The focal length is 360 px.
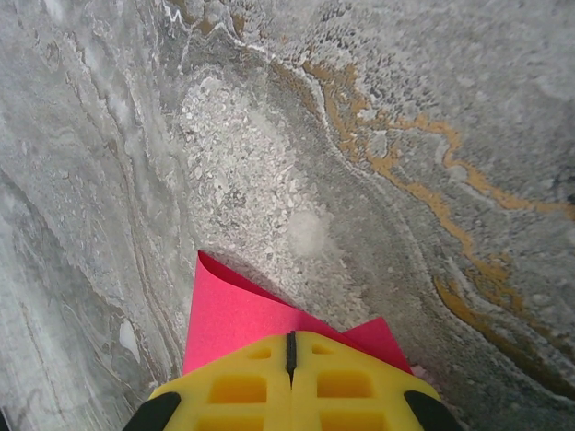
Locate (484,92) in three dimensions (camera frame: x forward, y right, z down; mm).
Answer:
(61, 34, -21)

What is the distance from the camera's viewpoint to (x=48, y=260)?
0.250 metres

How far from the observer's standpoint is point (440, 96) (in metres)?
0.066

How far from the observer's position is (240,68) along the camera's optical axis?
10.1cm

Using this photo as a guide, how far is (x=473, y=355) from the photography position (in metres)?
0.067

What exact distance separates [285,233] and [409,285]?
0.116ft

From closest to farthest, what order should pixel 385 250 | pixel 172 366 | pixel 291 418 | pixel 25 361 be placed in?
pixel 291 418, pixel 385 250, pixel 172 366, pixel 25 361

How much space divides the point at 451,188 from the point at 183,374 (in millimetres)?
119

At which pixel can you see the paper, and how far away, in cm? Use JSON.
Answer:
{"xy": [233, 312], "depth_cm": 11.1}

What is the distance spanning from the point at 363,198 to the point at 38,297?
30.2 cm

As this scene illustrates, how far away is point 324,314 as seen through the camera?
0.090 meters

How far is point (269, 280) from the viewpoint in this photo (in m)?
0.102

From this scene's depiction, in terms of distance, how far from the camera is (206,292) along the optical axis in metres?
0.120

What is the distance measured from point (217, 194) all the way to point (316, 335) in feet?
0.175

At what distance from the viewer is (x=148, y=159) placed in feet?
0.460

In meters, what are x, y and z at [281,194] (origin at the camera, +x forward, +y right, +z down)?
(0.095, -0.002, -0.005)

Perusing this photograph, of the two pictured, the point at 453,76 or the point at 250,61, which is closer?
the point at 453,76
